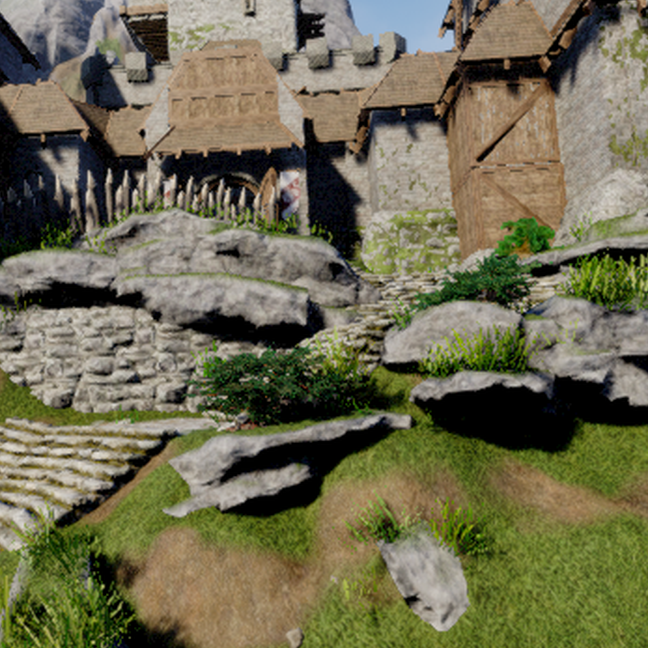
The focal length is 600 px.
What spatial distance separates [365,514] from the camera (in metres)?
8.16

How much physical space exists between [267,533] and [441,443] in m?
2.84

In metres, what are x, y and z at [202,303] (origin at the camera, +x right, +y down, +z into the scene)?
(-3.04, -0.50, 14.56)

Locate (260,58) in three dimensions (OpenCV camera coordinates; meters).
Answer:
(-2.68, -10.83, 24.36)

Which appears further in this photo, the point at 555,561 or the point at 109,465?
the point at 109,465

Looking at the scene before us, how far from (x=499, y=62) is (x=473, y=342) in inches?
623

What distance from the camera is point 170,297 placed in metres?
14.5

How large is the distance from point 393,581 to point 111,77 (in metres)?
40.4

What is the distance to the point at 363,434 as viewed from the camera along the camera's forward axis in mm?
8691

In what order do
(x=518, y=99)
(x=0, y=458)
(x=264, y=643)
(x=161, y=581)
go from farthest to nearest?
(x=518, y=99)
(x=0, y=458)
(x=161, y=581)
(x=264, y=643)

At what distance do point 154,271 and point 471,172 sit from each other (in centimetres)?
1180

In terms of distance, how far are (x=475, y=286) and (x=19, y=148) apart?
21524mm

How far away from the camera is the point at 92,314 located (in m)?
14.7

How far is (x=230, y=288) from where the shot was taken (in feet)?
48.1

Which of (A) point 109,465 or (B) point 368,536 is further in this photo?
(A) point 109,465

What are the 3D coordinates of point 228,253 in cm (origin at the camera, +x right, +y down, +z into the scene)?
(-255, -186, 1553)

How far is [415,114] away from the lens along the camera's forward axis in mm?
24319

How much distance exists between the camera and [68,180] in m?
23.7

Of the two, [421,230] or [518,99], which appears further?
[421,230]

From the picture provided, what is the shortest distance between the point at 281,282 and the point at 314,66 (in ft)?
95.0

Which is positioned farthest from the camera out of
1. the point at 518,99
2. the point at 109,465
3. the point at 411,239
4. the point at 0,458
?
the point at 411,239

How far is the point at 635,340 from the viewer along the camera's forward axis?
9448 mm

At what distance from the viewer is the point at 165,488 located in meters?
8.71
